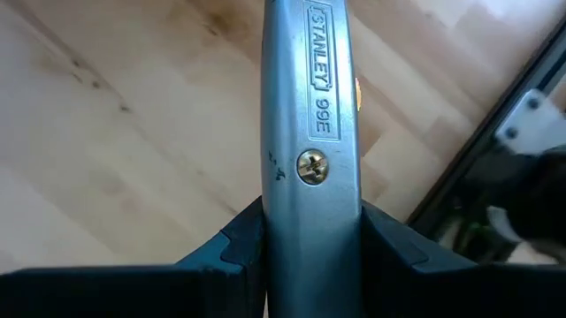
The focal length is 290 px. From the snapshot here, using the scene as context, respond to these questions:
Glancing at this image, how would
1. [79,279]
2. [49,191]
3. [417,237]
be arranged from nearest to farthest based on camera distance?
[79,279]
[417,237]
[49,191]

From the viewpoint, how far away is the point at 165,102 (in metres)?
0.218

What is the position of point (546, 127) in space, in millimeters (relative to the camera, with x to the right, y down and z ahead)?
(208, -26, 225)

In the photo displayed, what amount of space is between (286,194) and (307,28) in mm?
52

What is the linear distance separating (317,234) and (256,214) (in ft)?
0.063

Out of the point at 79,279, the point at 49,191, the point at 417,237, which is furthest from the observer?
the point at 49,191

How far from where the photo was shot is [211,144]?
0.221 m

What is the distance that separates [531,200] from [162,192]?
0.240 meters

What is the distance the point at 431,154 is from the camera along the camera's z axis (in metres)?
0.241

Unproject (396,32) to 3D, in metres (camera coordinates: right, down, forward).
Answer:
(0.095, -0.108, 0.240)

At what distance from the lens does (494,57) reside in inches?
9.81

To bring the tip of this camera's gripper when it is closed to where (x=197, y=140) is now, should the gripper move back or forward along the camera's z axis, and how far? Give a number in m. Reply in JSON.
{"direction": "forward", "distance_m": 0.110}

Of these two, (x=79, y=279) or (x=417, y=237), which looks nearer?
(x=79, y=279)

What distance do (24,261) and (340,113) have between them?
0.251 metres

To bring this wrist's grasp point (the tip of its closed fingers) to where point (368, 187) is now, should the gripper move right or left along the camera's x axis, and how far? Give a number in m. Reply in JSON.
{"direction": "right", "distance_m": 0.058}

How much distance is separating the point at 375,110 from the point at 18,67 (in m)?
0.272

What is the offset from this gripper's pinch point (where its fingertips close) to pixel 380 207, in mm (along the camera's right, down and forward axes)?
(69, 20, 125)

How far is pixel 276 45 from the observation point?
8.9 centimetres

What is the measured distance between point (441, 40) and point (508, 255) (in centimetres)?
18.6

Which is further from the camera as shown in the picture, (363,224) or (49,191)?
(49,191)

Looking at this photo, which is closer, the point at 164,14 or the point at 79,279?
the point at 79,279

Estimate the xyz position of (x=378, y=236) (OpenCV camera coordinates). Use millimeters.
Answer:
(25, 20, 75)

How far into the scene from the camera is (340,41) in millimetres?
91

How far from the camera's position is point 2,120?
20.5 cm

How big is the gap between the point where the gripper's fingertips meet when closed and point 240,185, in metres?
0.121

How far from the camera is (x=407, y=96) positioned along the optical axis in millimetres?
240

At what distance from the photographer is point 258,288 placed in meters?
0.075
